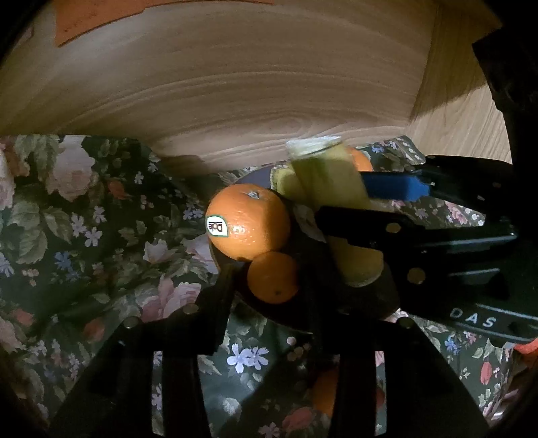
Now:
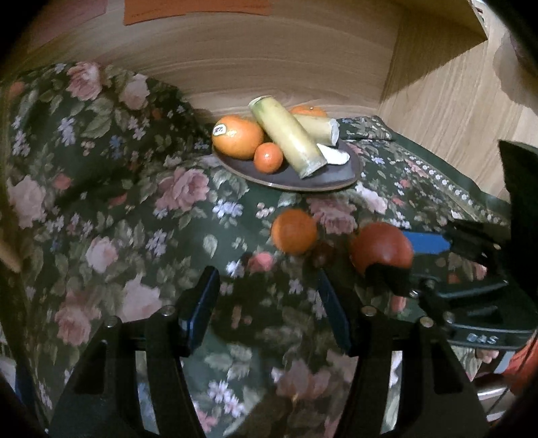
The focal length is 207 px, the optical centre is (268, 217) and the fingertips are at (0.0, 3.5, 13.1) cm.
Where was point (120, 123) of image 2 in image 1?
[58, 233]
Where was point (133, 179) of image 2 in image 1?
[107, 290]
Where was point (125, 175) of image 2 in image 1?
[94, 291]
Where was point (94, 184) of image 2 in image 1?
[60, 308]
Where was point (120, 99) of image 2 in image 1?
[50, 190]
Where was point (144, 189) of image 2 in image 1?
[123, 315]
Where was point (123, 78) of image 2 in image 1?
[45, 152]
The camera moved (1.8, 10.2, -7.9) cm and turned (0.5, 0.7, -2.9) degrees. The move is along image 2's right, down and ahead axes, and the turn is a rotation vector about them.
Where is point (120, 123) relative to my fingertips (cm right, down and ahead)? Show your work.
In image 1: (58, 233)
Lens distortion: too large to triangulate
Estimated depth ≈ 15.8 cm
Right of the camera ≈ -15.5 cm
Down from the camera ≈ -9.8 cm
From the fingertips = (right, down, depth) - fingertips = (-15.5, -9.8, 15.8) - (0.0, 3.5, 13.1) = (-15.5, -13.3, 2.7) cm
Between the fingers? no
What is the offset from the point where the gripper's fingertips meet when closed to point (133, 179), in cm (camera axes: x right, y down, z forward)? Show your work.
In image 1: (107, 290)
Lens distortion: too large to triangulate
Estimated depth ≈ 20.2 cm
Right of the camera ≈ -15.9 cm
Down from the camera ≈ -4.4 cm
From the fingertips = (right, down, depth) - fingertips = (-15.9, -4.4, 20.2) - (0.0, 3.5, 13.1) = (-15.9, -7.9, 7.1) cm
Between the fingers? no
